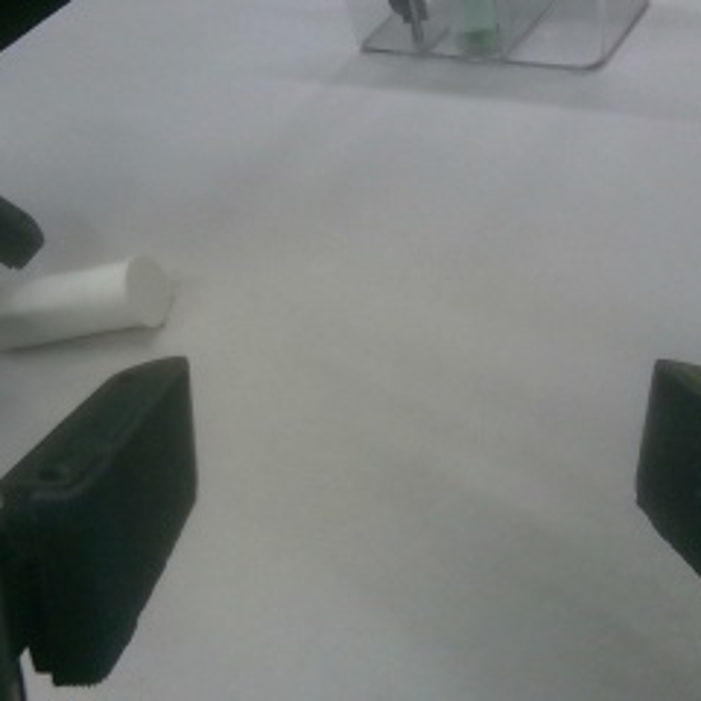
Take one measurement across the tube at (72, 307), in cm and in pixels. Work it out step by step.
True size ≈ 2.4 cm
Endpoints: (67, 273), (77, 337)
Size in the image = √((77 - 67)² + (337 - 273)²) = 65 px
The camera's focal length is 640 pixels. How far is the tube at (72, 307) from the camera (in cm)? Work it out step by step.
Distance = focal length × true size / size in the image = 640 × 2.4 / 65 = 23.6 cm
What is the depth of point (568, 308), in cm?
19.2
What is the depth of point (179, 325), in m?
0.24
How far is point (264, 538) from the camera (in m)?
0.17
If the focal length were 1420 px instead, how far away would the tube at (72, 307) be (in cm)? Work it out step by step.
Distance = focal length × true size / size in the image = 1420 × 2.4 / 65 = 52.4 cm
